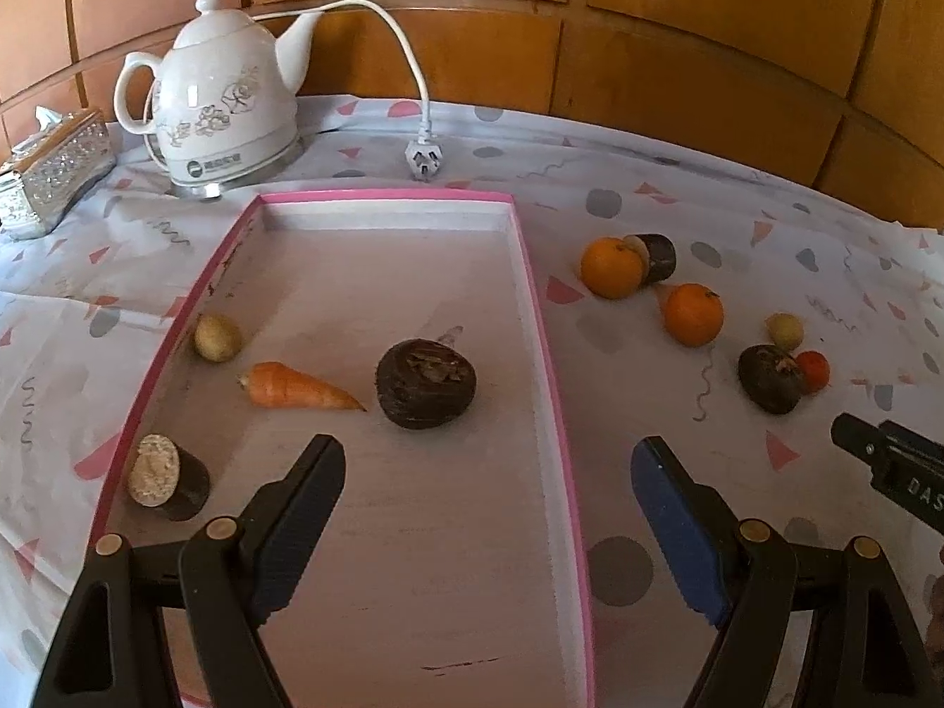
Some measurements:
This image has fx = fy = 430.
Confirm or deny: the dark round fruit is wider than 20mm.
yep
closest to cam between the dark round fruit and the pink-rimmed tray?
the dark round fruit
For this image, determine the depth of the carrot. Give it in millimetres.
about 182mm
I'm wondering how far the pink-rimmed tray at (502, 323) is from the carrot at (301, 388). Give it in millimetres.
about 114mm
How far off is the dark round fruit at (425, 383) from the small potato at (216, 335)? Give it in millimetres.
about 114mm
